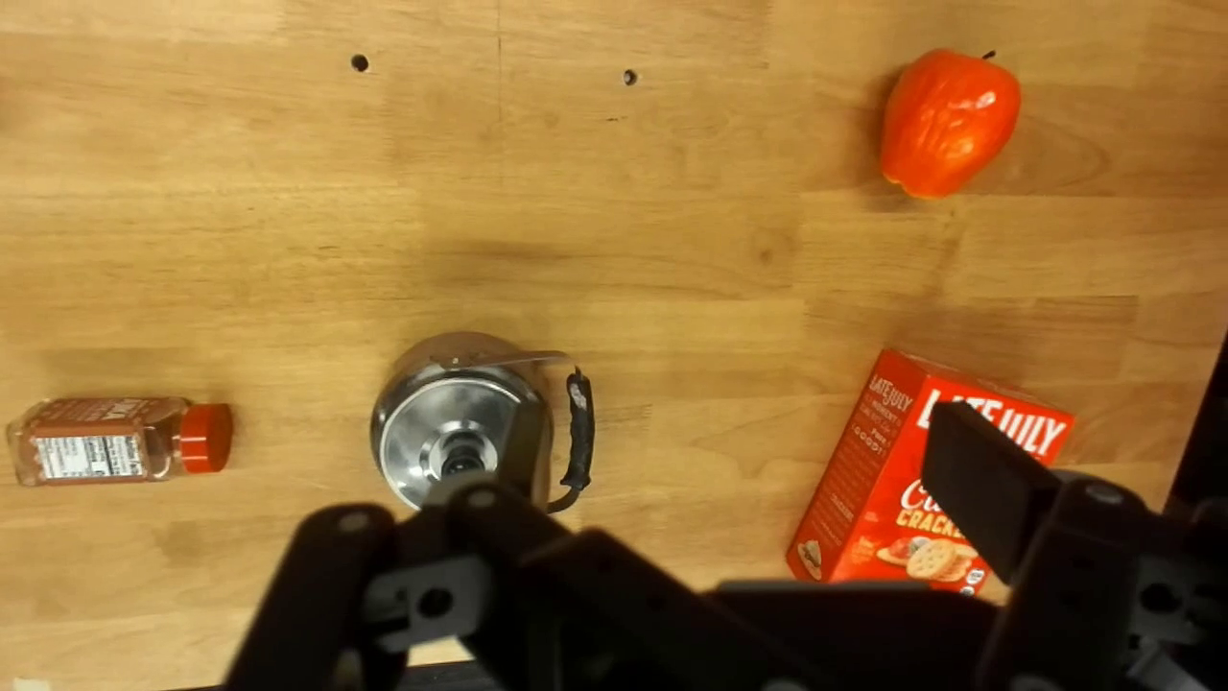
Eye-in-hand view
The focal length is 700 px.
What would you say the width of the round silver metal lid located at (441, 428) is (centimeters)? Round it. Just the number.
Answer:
6
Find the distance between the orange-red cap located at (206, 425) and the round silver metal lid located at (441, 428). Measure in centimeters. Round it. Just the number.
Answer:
15
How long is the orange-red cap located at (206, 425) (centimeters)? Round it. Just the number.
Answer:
4
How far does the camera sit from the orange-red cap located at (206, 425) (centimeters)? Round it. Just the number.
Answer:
43
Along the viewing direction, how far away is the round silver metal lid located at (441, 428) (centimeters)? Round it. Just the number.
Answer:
40
